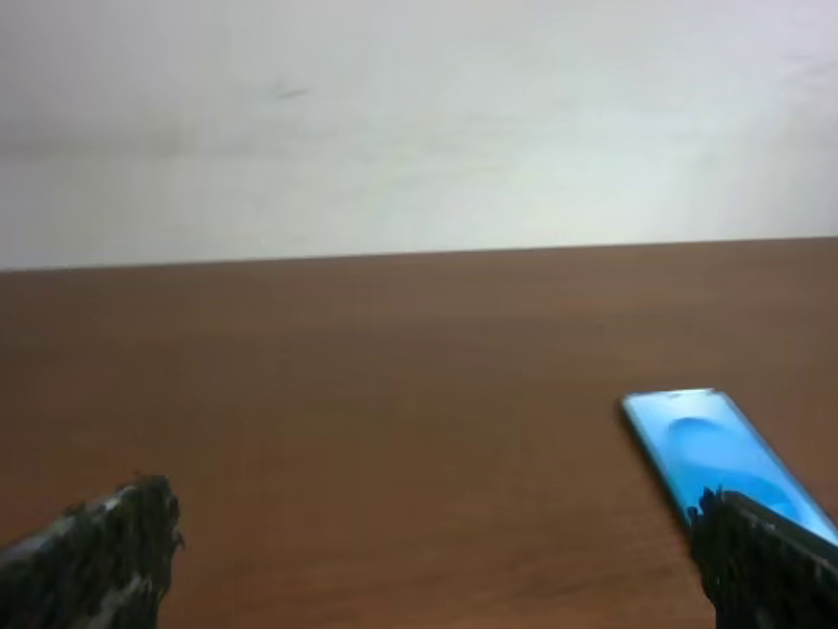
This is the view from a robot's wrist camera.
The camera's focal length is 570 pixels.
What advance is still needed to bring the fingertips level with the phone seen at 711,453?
about 20.2 centimetres
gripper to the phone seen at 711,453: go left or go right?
right
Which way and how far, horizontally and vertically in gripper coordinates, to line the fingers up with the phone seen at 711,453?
16.3 centimetres right, 15.5 centimetres down
